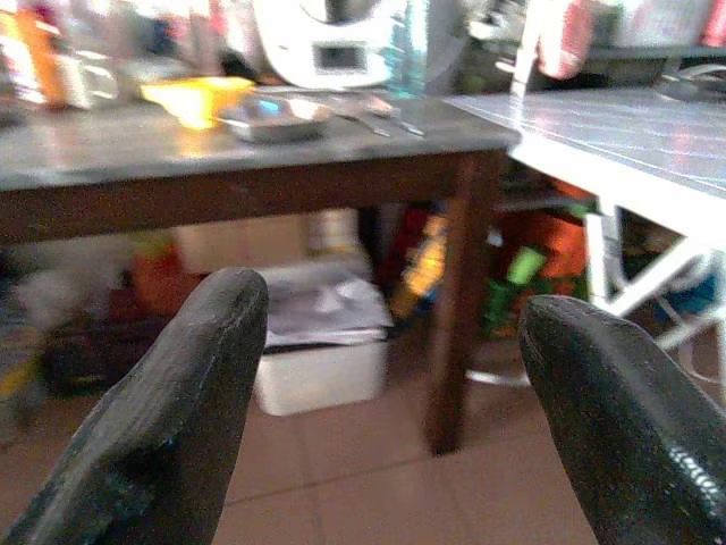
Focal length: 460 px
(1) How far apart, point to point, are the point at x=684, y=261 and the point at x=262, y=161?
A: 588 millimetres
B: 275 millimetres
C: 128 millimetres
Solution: A
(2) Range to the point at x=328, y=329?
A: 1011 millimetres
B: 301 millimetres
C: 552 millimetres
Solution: A
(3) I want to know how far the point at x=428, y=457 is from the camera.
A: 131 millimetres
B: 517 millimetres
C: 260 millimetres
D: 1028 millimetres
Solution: D
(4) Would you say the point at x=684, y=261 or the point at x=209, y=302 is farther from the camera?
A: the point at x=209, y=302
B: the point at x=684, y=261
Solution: B
